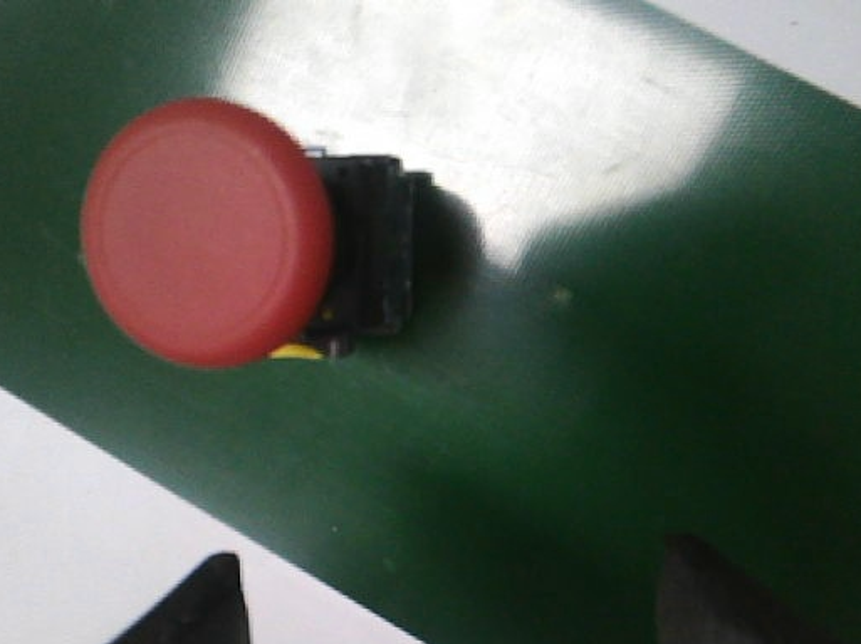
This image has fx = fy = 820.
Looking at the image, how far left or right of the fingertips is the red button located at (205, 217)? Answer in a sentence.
For the fingers to line up with the red button located at (205, 217), the hand should shift 1.2 inches left.
